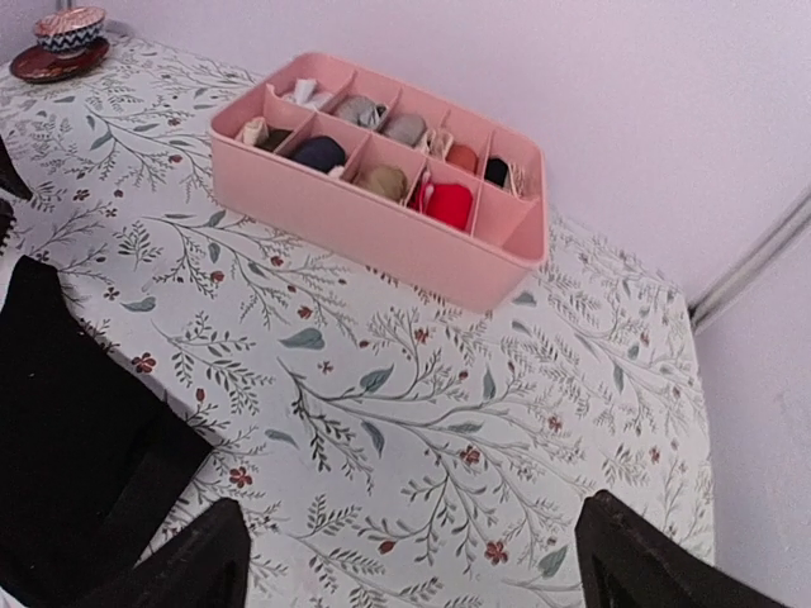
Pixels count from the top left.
How far does the hand have to reach forward to get level with the black cloth near [99, 459]?
0.08 m
distance left right from fingers to the black cloth near [99, 459]?
left by 0.18 m
